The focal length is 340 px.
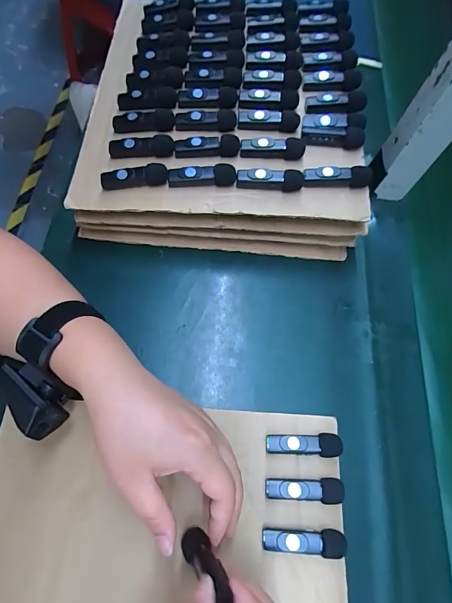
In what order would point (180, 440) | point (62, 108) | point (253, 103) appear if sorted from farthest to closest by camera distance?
point (62, 108)
point (253, 103)
point (180, 440)

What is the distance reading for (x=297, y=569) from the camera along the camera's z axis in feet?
0.892

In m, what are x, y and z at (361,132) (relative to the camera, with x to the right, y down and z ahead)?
(0.137, -0.172, 0.346)

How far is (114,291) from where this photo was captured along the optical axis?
0.357m

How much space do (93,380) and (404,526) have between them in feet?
0.922

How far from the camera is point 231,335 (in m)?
0.348

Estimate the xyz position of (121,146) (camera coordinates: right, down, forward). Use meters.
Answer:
(-0.105, -0.157, 0.345)

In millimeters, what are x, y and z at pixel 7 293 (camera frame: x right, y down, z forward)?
(-176, -7, 275)

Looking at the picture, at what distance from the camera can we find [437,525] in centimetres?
29.2

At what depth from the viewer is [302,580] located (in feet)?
0.882

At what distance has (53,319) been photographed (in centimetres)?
26.9

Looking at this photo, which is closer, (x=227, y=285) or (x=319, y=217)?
(x=319, y=217)

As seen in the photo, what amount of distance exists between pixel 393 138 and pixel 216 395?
32.1 centimetres

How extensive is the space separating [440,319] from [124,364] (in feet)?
1.184

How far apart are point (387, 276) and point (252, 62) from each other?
29.0 centimetres

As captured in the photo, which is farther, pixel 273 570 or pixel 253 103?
pixel 253 103

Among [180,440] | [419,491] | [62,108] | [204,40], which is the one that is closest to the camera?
[180,440]

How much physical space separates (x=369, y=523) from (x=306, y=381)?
124mm

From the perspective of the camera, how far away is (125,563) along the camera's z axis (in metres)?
0.269

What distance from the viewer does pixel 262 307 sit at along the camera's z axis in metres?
0.365

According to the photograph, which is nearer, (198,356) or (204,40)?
(198,356)

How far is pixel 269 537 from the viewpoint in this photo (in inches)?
10.62

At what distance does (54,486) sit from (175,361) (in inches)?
5.55
